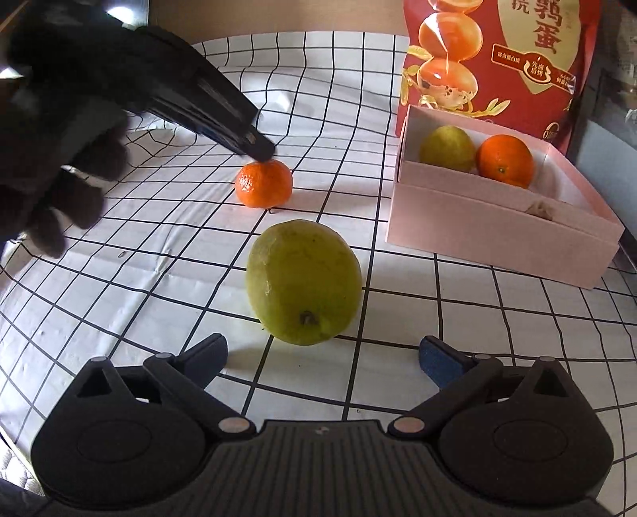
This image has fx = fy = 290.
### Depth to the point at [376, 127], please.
397 mm.

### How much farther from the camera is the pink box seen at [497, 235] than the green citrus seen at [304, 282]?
66 mm.

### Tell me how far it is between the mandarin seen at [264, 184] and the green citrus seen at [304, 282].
135 mm.

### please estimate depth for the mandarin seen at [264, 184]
225 mm.

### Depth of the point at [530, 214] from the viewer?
163 mm.

